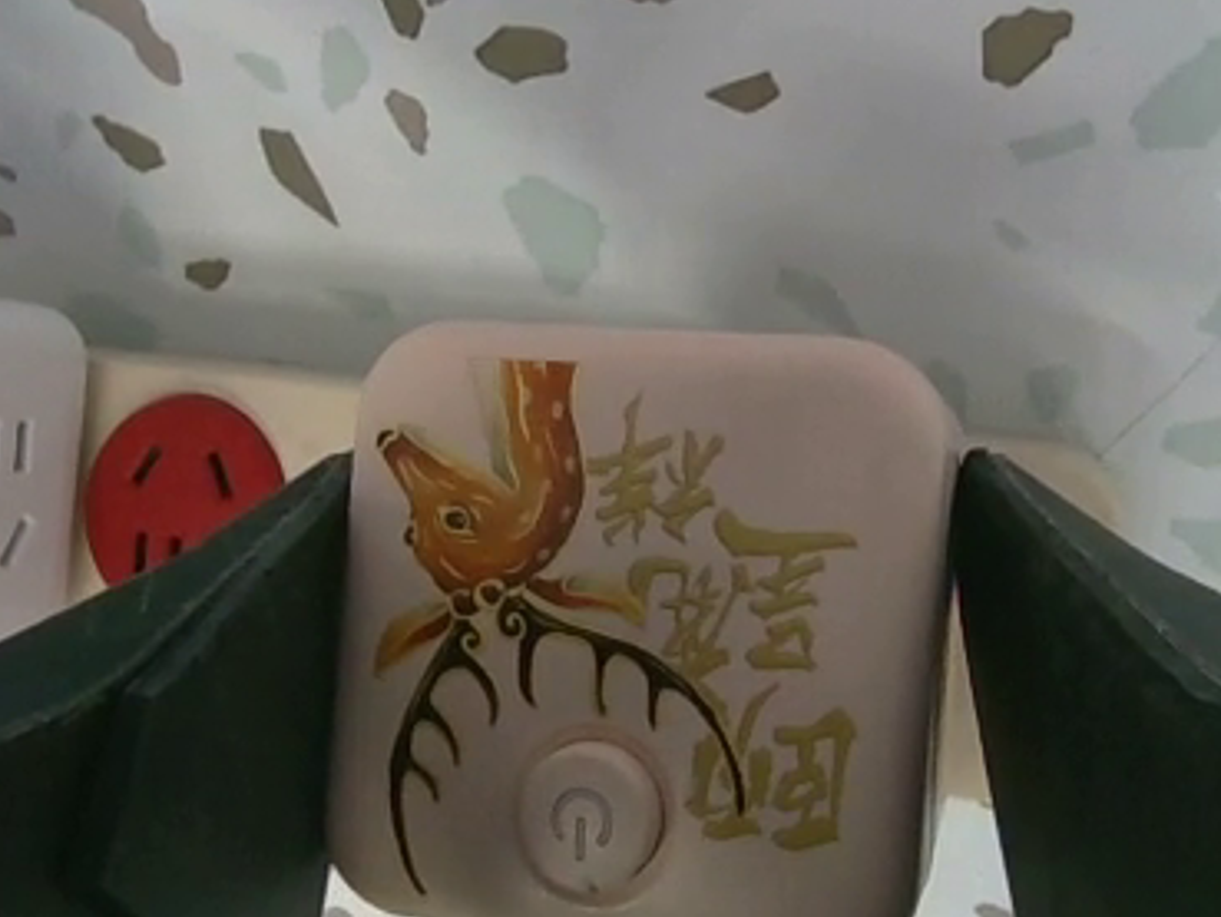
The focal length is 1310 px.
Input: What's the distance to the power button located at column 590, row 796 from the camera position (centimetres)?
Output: Depth: 11.5 centimetres.
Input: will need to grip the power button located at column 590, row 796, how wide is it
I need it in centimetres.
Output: 1.3 centimetres or so.
